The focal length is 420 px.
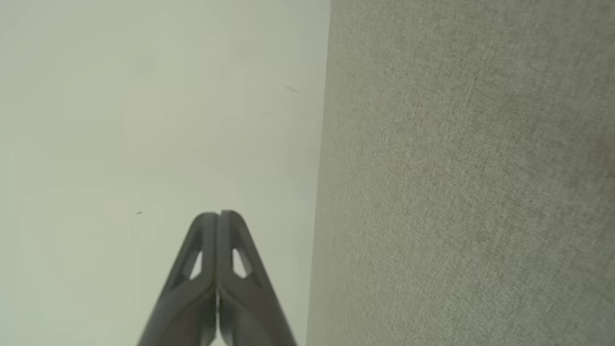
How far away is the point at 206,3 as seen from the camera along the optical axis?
54.2cm

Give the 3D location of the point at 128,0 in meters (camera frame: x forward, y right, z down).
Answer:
(0.513, -0.226, -0.219)

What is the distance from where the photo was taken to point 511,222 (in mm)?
176

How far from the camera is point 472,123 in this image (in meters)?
0.20

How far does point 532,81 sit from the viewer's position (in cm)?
16.6

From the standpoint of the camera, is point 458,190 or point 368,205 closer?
point 458,190

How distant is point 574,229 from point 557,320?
0.109 feet

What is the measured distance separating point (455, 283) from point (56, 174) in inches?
21.53

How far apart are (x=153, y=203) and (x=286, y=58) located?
28.1cm

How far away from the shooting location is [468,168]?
0.657ft

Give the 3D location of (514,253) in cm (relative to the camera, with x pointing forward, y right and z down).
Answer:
(17.4, 7.9, 3.2)

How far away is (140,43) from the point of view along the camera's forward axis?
533 millimetres

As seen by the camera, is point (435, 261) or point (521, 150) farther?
point (435, 261)

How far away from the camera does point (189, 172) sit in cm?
60.5

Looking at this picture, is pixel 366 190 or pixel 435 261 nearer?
pixel 435 261

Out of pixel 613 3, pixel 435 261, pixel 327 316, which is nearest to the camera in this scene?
pixel 613 3

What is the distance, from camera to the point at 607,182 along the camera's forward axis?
140 mm

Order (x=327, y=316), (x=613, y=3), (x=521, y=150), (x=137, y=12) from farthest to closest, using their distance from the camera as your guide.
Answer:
(x=137, y=12) → (x=327, y=316) → (x=521, y=150) → (x=613, y=3)

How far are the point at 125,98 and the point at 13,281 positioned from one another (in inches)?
13.51

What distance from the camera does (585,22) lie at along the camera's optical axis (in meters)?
0.14

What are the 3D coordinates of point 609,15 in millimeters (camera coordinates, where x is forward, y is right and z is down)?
(138, 86, -45)

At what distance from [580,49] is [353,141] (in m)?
0.20

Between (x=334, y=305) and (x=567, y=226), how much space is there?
0.865ft
